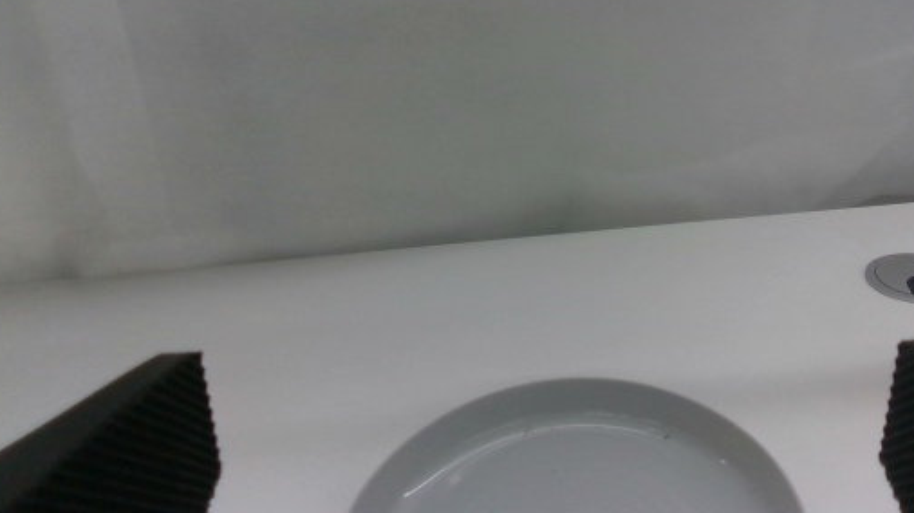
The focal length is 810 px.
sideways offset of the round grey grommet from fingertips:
right 9.0 inches
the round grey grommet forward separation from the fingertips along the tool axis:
14.0 inches
